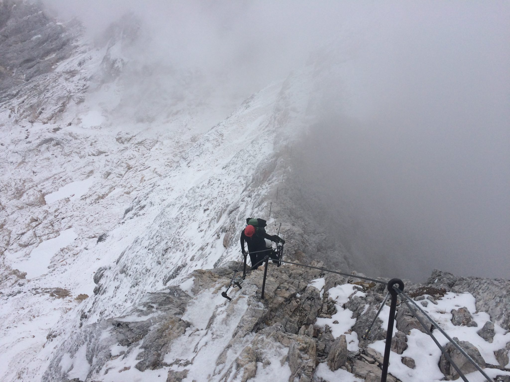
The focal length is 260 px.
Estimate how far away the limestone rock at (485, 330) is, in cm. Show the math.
Edge pixels: (493, 323), (481, 337)
True span ≈ 31.4 cm
Span in the image = √((493 - 481)² + (337 - 323)²) = 18 px
Distance from the camera = focal length × true span / span in the image = 260 × 31.4 / 18 = 453.6 cm
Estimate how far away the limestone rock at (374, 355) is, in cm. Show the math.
Edge pixels: (364, 348), (382, 360)
True span ≈ 37.6 cm
Span in the image = √((382 - 364)² + (360 - 348)²) = 22 px
Distance from the camera = focal length × true span / span in the image = 260 × 37.6 / 22 = 444.4 cm
